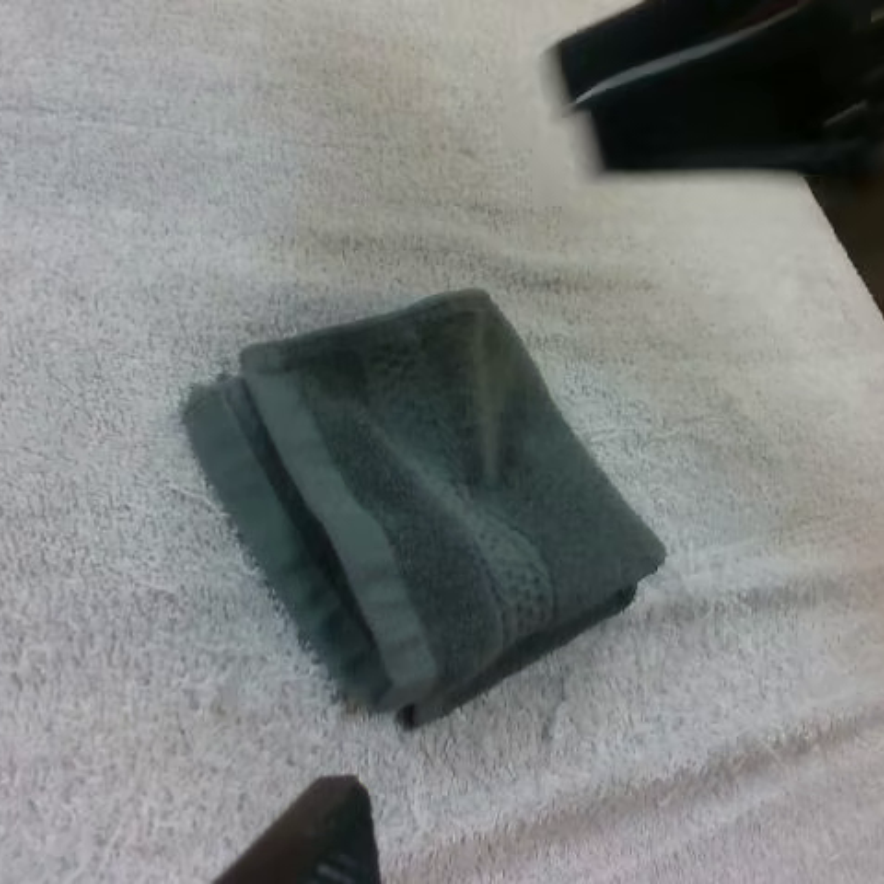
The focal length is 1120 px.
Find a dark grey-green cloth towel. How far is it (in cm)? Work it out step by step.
Position in the image: (396, 465)
Opposite edges: (321, 332), (527, 664)
Apparent span = √((527 - 321)² + (664 - 332)²) = 391 px
Real span ≈ 12.1 cm
Depth = focal length × real span / apparent span = 1120 × 12.1 / 391 = 34.7 cm
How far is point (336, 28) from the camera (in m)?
0.437
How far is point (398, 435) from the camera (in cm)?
34.5
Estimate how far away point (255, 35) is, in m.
0.410
